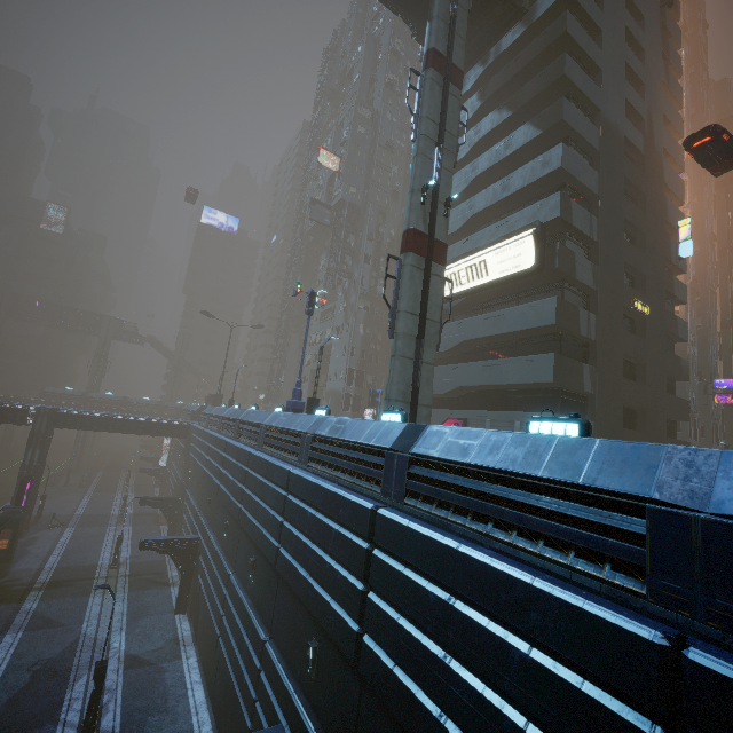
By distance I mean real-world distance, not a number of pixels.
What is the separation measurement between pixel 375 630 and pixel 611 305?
21.9m

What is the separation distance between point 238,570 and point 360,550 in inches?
459

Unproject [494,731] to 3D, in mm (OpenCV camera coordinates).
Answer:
(1908, 5451, 5477)

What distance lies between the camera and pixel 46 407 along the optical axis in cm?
3412

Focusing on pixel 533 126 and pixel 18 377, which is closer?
pixel 533 126

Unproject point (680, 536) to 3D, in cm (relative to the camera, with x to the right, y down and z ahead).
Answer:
(381, 206, 444)

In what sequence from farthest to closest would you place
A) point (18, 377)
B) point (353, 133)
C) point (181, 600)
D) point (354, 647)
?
1. point (18, 377)
2. point (353, 133)
3. point (181, 600)
4. point (354, 647)

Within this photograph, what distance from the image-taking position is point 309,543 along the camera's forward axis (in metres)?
11.7

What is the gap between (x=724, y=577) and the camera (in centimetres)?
406

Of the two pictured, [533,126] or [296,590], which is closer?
[296,590]

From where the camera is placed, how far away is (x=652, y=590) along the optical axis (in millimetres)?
4570

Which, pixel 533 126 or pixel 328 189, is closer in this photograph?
pixel 533 126

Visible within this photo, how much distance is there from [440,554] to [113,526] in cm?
4608

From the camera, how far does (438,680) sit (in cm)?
650

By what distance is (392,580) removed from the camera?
26.3 ft

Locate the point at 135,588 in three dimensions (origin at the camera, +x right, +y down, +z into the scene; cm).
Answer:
(-1729, 1660, 2745)

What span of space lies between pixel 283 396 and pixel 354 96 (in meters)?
45.7

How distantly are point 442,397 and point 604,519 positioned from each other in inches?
840

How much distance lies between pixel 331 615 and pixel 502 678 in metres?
5.54

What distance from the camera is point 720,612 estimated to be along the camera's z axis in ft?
13.2

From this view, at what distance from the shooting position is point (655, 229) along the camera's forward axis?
85.5 ft

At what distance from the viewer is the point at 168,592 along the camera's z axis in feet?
89.9

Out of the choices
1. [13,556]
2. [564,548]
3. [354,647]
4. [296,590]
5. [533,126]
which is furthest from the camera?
[13,556]
